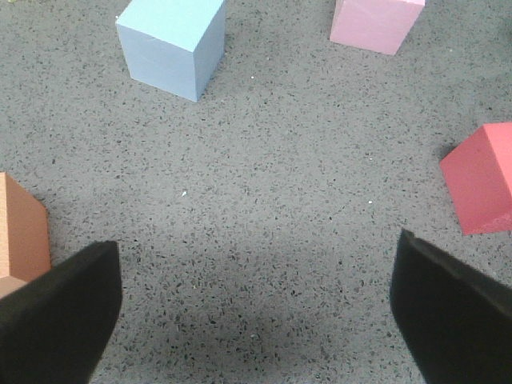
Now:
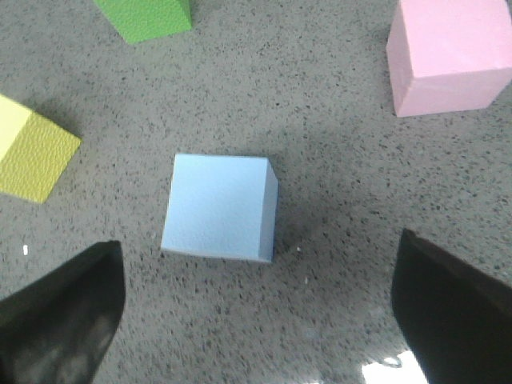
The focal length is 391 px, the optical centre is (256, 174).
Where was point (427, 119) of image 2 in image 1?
[350, 49]
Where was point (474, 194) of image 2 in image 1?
[367, 105]
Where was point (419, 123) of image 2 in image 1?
[344, 50]
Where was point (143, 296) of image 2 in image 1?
[73, 94]
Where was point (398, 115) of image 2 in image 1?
[331, 39]
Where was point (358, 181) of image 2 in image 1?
[286, 71]
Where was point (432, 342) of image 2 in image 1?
on the gripper
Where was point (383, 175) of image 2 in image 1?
[306, 74]
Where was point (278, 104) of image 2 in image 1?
[243, 3]
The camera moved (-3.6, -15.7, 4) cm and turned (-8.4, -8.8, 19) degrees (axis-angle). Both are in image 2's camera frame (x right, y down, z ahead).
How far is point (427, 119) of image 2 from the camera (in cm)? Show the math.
Match in image 1: (350, 49)
Lens distortion: small
With the camera's turn undone = (350, 49) rotated by (8.4, 8.8, -19) degrees = (362, -62)
Disparity in y = -62 - 119 = -181 px
Pixels from centre = -62 - 174 = -236 px
Depth = (focal length * move down - pixels from centre * move ahead) / disparity = (391 * (-15.7) - (-236) * 4) / (-181) = (-6138.7 - (-944)) / (-181) = -5194.7 / (-181) = 28.7 cm
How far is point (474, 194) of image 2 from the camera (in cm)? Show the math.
Match in image 1: (367, 105)
Lens distortion: small
With the camera's turn undone = (367, 105) rotated by (8.4, 8.8, -19) degrees = (399, -8)
Disparity in y = -8 - 194 = -202 px
Pixels from centre = -8 - 174 = -182 px
Depth = (focal length * move down - pixels from centre * move ahead) / disparity = (391 * (-15.7) - (-182) * 4) / (-202) = (-6138.7 - (-728)) / (-202) = -5410.7 / (-202) = 26.8 cm
